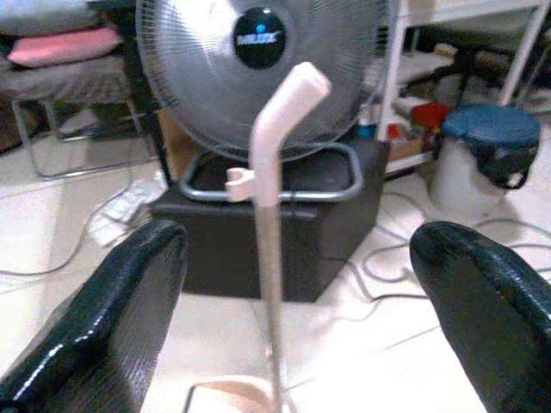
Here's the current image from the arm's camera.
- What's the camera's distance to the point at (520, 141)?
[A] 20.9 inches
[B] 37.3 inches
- [B] 37.3 inches
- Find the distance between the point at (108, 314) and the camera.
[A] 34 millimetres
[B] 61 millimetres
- [B] 61 millimetres
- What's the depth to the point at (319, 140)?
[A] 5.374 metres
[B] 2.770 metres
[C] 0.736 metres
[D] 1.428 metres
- [C] 0.736 metres
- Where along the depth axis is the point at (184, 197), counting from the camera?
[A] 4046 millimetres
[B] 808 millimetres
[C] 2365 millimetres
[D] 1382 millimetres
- [B] 808 millimetres
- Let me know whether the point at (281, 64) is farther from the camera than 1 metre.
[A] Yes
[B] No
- [B] No
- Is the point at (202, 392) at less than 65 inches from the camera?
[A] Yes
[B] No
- [A] Yes
